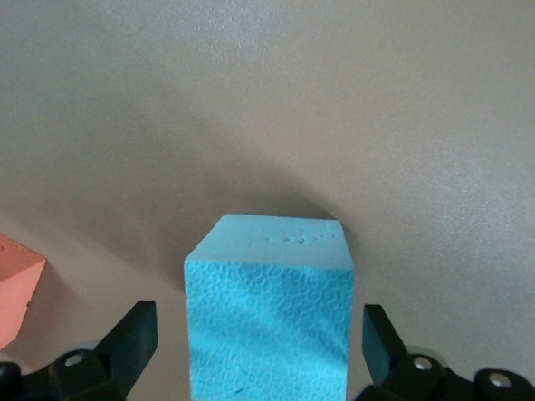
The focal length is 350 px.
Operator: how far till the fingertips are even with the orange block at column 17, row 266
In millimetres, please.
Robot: 18 mm
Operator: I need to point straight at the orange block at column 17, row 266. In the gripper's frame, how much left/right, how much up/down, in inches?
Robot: left by 5.0 in / up by 0.8 in
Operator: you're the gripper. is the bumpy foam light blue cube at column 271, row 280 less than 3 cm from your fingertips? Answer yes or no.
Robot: no
